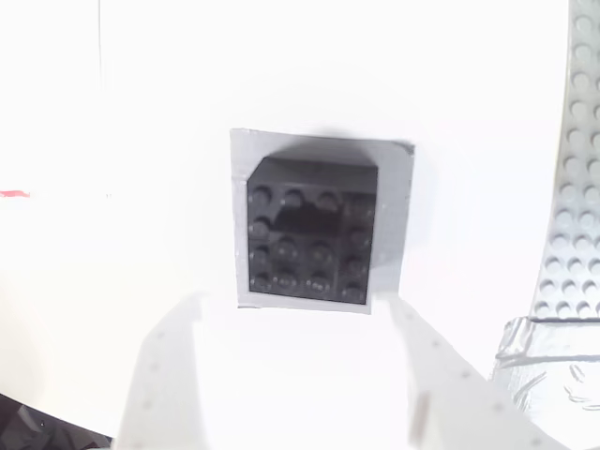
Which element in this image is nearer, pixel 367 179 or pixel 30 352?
pixel 367 179

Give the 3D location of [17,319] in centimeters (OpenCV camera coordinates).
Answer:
(-13.9, 5.1, 18.0)

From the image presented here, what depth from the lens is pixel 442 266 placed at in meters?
0.15

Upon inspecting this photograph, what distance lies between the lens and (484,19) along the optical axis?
119 mm

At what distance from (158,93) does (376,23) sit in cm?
6.3

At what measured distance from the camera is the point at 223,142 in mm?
140

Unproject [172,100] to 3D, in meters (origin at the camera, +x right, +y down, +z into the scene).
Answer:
(-0.044, -0.030, 0.136)

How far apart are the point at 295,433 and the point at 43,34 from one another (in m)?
0.17

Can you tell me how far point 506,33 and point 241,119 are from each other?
7.5cm

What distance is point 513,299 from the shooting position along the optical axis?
0.15 metres

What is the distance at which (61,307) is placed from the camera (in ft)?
0.56

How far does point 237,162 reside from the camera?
14.2 centimetres

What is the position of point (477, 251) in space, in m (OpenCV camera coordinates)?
(0.043, 0.014, 0.145)

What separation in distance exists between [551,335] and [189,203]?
0.12 metres

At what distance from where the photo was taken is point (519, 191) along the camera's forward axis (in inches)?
5.35

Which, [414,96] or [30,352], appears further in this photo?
[30,352]

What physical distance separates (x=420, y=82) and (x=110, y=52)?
0.293 ft

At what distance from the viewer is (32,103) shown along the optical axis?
0.14 m

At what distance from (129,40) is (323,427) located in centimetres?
15.2

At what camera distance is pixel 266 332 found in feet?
0.54

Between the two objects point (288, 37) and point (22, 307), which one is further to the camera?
point (22, 307)
